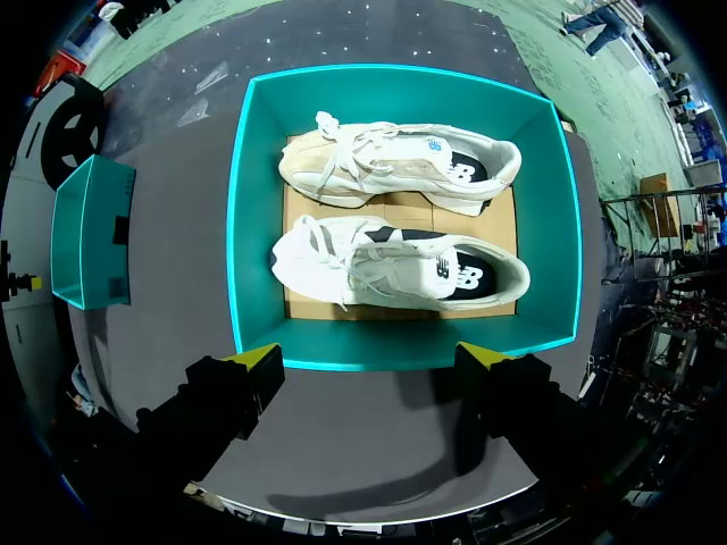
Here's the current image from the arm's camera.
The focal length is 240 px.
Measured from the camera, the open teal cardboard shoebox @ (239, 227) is 20.0 centimetres away.
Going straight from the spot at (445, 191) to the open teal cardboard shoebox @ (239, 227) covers 21.4 centimetres.
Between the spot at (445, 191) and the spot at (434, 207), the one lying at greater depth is the spot at (434, 207).
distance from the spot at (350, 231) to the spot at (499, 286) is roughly 19.4 centimetres
